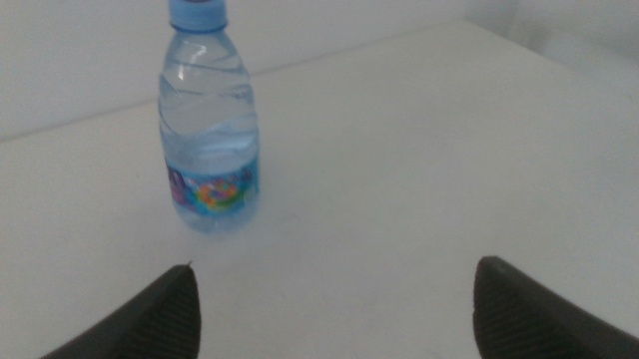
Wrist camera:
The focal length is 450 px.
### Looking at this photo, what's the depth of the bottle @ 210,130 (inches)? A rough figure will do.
approx. 11 inches

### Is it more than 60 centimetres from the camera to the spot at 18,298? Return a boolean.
false

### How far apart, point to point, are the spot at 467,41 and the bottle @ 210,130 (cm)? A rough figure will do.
approx. 47 centimetres

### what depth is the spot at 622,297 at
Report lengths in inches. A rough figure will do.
approx. 12 inches

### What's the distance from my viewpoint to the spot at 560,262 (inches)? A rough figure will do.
approx. 13 inches

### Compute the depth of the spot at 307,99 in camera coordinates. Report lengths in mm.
approx. 482 millimetres

